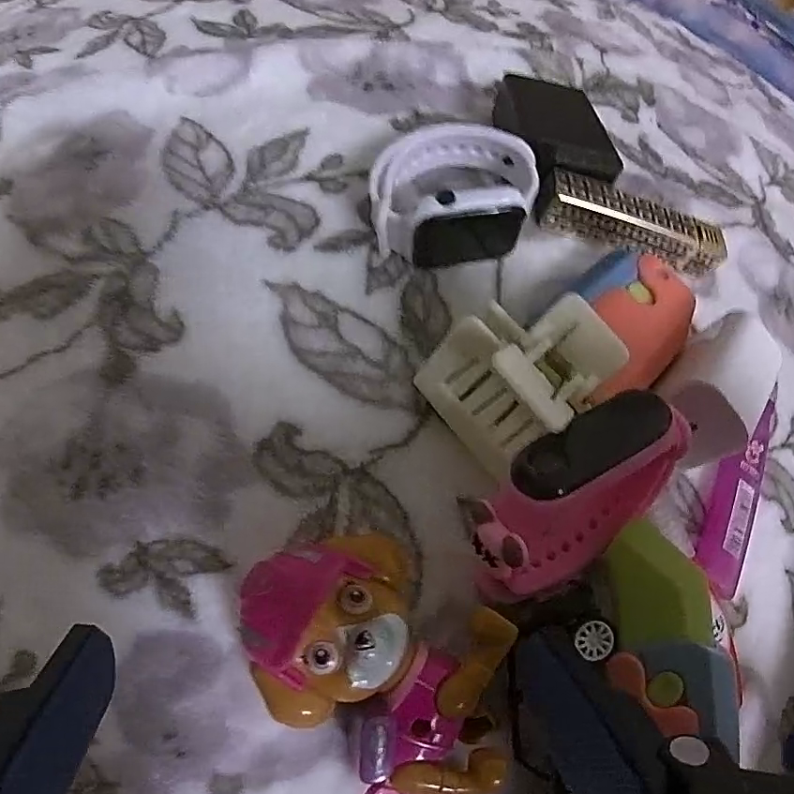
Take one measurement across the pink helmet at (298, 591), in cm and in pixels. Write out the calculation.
Real size ≈ 3.0 cm
Opposite edges: (254, 664), (325, 547)
Size in pixels = √((325 - 254)² + (664 - 547)²) = 137 px
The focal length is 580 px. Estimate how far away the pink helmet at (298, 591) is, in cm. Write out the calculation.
Distance from the camera = focal length · real size / size in pixels = 580 · 3.0 / 137 = 12.7 cm
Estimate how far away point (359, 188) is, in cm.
18.2
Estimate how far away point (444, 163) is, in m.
0.175
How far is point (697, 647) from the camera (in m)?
0.116
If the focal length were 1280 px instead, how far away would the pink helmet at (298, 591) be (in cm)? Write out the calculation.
Distance from the camera = focal length · real size / size in pixels = 1280 · 3.0 / 137 = 28.0 cm
